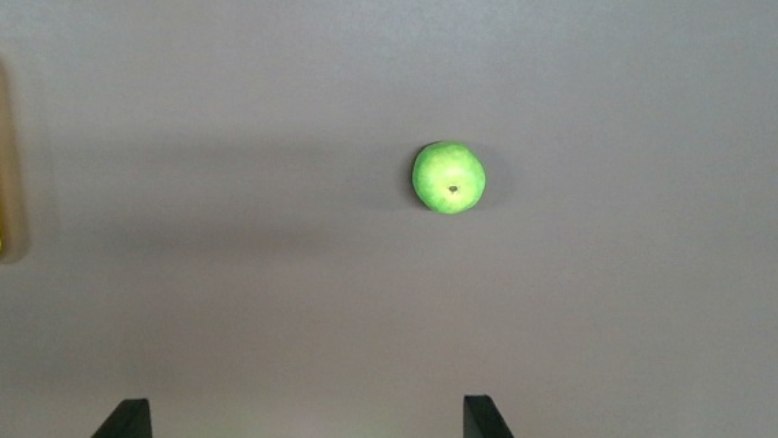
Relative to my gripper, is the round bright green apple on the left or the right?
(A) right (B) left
A
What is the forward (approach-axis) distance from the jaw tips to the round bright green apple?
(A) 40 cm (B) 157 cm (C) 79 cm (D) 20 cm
A
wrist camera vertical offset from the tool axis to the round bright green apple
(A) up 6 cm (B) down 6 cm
A
